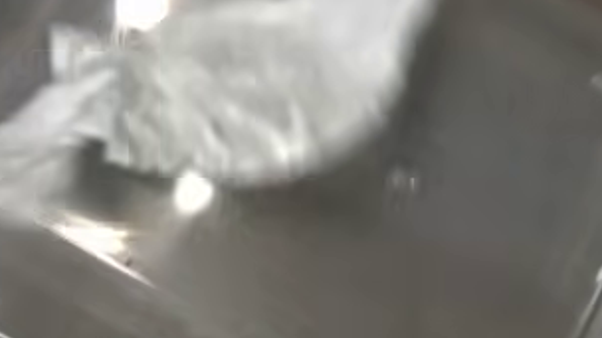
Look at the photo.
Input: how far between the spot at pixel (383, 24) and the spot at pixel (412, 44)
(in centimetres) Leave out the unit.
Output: 2.5
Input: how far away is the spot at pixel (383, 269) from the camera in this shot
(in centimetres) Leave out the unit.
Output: 24.2
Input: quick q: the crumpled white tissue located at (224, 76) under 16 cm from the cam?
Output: no
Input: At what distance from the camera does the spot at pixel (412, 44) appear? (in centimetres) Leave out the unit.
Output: 24.9
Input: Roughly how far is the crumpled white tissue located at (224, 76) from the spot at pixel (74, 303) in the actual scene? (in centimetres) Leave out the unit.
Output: 10.5
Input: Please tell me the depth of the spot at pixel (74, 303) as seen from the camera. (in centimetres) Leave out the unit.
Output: 25.7
